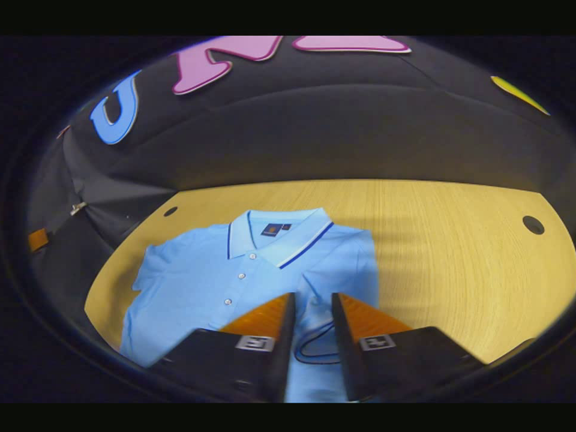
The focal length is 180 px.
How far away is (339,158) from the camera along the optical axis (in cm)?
32.3

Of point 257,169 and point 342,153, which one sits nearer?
point 342,153

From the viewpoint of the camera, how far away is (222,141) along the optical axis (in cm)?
33.7

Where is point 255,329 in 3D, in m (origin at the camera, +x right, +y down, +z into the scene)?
(-0.022, 0.073, 0.084)

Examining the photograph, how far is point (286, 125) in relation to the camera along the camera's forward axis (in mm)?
277

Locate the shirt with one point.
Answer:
(209, 276)

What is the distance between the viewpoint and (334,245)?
237 millimetres

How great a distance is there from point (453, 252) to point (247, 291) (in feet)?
0.94

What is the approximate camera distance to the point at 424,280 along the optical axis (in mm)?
154

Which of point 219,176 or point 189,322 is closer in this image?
point 189,322

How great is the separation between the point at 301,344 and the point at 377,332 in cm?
9.7

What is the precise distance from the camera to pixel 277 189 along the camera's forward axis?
0.41 metres

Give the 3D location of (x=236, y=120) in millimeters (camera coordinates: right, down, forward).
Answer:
(-104, -204, 279)

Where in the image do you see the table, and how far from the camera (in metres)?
(455, 258), 0.154 metres

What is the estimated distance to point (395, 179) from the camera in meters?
0.33

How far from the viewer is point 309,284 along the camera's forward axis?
193mm

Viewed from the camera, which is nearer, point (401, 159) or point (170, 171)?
point (401, 159)

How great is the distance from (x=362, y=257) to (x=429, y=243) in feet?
0.34

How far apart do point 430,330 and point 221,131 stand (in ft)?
1.41
